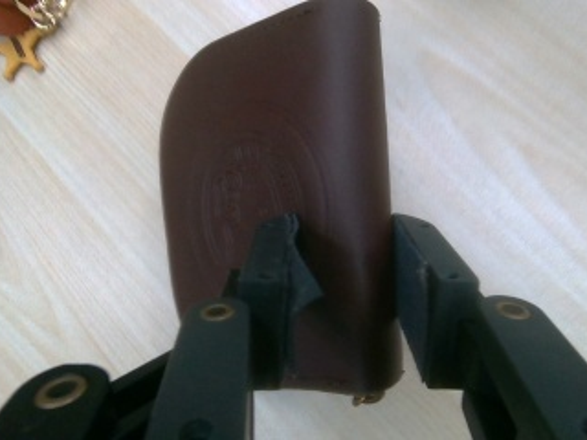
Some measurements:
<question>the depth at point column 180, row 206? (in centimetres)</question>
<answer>Around 14.0 cm.</answer>
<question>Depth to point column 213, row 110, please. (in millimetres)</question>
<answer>Around 122 mm.</answer>
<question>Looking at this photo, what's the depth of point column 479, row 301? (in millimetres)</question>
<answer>Around 71 mm.</answer>
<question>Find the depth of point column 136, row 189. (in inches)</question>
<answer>Around 7.1 in.</answer>
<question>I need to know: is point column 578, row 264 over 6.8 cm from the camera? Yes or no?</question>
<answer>Yes.</answer>
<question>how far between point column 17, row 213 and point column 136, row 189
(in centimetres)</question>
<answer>Around 6.2 cm.</answer>
